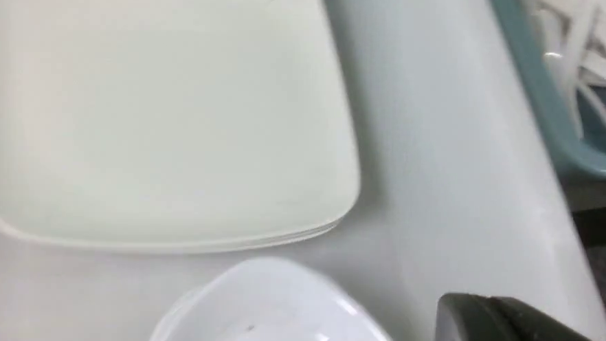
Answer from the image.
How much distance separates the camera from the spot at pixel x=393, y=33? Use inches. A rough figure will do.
16 in

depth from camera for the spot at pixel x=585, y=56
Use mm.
503 mm

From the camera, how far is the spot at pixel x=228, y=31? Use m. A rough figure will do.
0.46 m

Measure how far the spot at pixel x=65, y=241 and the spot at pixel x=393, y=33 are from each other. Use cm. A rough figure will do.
24 cm

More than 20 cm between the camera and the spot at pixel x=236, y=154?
yes

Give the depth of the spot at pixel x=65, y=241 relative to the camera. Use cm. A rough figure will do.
35 cm

